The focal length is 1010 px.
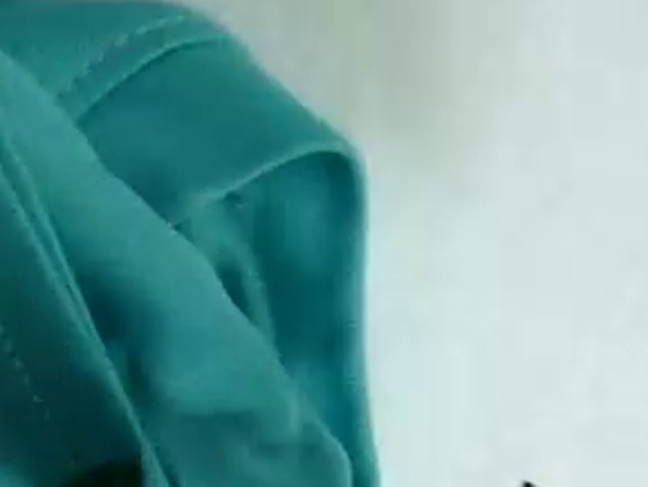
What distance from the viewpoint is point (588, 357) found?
0.571 feet

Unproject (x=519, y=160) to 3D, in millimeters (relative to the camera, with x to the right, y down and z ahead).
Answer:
(30, -13, 165)

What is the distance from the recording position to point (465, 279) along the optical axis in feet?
0.55

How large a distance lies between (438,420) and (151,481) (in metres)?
0.06

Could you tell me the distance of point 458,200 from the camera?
0.539ft

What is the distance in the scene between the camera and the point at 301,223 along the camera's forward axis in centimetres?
14.9

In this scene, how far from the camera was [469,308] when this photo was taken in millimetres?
168

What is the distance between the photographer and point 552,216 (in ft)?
0.55

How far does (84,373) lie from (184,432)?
18mm

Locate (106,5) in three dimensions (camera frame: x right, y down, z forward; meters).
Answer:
(-0.031, -0.033, 0.144)

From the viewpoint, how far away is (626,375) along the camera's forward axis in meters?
0.18

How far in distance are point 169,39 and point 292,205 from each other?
0.03 metres

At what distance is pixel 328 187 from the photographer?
148 millimetres

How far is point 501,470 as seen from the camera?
0.573ft

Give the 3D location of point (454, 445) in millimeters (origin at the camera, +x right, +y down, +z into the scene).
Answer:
(22, 34, 172)

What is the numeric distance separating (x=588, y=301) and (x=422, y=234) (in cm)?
3.1

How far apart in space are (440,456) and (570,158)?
0.05m

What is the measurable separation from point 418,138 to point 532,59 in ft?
0.07
